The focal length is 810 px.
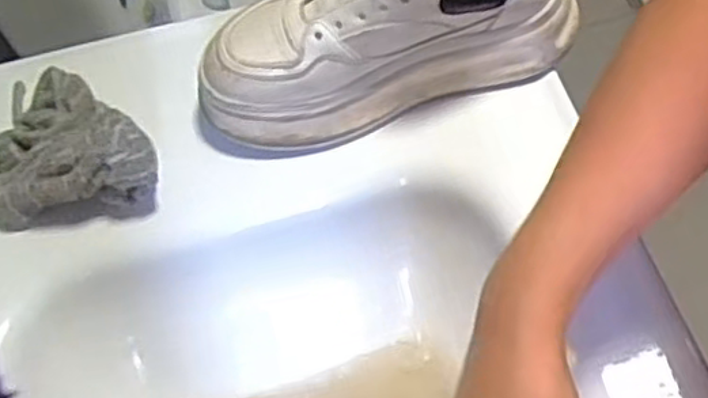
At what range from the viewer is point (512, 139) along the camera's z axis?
1.830 ft

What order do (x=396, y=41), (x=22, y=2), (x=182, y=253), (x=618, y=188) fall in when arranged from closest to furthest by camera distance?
(x=618, y=188) < (x=396, y=41) < (x=182, y=253) < (x=22, y=2)

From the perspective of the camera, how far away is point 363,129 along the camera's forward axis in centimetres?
54.7

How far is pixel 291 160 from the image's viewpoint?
55.0cm

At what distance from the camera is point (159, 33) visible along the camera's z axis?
0.61 meters

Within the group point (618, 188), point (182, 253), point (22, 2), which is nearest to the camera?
point (618, 188)

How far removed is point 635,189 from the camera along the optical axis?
340 millimetres

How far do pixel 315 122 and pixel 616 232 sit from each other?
9.52 inches

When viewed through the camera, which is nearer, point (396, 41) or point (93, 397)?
point (396, 41)

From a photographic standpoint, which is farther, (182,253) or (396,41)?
(182,253)

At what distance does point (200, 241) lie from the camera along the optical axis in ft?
1.79

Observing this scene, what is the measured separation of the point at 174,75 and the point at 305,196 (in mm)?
142

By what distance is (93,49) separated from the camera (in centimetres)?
60.0

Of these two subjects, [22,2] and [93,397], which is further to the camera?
[22,2]

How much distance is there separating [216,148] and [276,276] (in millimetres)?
95

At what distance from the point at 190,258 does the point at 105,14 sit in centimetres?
45.1

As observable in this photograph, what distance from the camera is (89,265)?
538 millimetres

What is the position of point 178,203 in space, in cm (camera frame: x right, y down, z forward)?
(-11.3, 0.1, 54.6)

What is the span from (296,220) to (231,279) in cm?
5.8

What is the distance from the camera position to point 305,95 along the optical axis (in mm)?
515

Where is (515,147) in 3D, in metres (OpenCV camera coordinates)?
(0.113, -0.036, 0.558)

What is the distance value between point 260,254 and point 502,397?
0.813 ft

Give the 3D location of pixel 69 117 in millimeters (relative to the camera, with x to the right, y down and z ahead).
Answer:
(-176, -52, 522)
